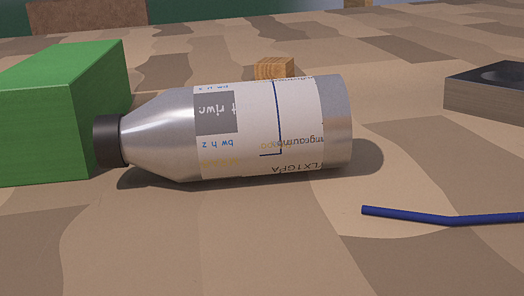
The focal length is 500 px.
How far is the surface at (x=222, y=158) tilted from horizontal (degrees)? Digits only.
76
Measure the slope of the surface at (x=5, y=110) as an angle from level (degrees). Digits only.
90
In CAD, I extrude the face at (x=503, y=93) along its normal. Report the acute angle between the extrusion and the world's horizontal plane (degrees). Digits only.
0
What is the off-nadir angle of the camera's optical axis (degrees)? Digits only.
69
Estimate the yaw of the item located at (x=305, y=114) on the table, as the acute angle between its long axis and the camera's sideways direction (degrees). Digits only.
5
